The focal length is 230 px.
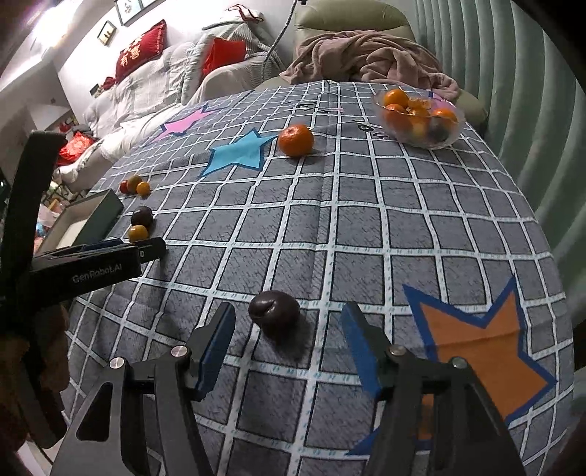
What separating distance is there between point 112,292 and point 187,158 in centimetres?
20.4

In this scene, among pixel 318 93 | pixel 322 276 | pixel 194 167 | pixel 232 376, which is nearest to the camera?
pixel 232 376

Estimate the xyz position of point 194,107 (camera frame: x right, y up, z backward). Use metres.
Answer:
(-0.283, 0.433, -0.543)

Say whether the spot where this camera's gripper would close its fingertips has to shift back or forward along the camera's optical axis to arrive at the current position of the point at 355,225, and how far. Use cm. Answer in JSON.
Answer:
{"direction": "forward", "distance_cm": 3.4}

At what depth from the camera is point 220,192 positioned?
21.9 centimetres

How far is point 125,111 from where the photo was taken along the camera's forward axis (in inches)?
56.32

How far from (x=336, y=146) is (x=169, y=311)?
0.238 m

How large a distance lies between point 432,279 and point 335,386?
0.091m

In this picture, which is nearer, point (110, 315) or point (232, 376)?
point (232, 376)

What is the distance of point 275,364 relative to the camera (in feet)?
0.373

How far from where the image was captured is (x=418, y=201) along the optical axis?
0.550ft

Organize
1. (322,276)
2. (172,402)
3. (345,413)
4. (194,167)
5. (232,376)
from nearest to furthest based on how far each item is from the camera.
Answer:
(172,402)
(345,413)
(232,376)
(322,276)
(194,167)

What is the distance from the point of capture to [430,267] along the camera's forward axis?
13.1cm

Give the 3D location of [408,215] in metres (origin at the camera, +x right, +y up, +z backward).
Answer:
(0.096, 0.028, -0.160)

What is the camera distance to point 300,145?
22.0 centimetres

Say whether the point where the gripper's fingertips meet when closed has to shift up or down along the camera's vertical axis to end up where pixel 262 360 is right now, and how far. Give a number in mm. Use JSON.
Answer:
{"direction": "down", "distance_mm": 26}

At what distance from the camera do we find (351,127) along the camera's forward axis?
26.1 cm

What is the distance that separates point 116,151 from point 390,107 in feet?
5.662

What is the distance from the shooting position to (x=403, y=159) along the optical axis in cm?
20.6

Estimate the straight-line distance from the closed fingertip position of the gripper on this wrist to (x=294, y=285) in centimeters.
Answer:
2.0

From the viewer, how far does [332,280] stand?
140 mm

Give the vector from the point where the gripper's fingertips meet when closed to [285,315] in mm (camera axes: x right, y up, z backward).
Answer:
(-2, 3, 15)

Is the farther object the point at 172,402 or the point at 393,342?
the point at 393,342

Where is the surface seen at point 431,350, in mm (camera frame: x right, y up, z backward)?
(82, -57, -99)

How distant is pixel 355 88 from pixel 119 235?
0.529m

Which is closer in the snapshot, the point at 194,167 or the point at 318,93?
the point at 194,167
